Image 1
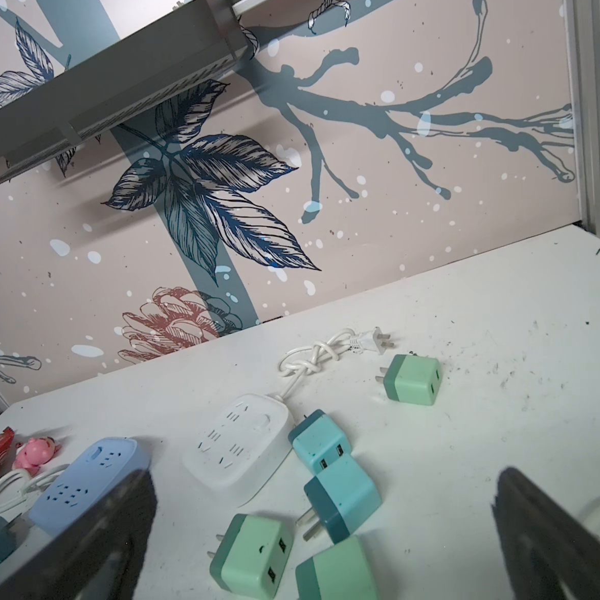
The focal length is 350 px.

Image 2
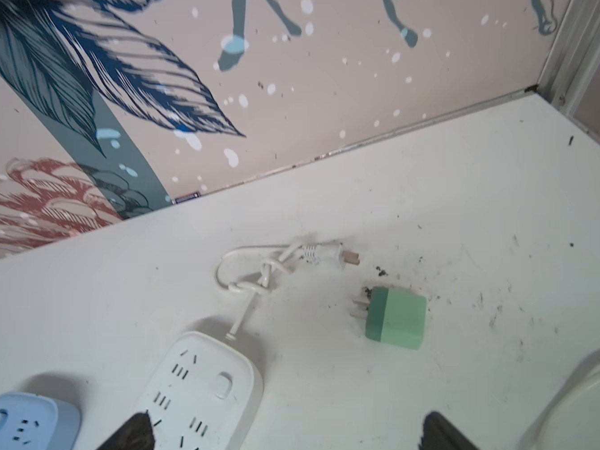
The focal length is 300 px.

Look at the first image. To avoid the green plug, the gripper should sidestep left.
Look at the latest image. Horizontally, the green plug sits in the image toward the right.
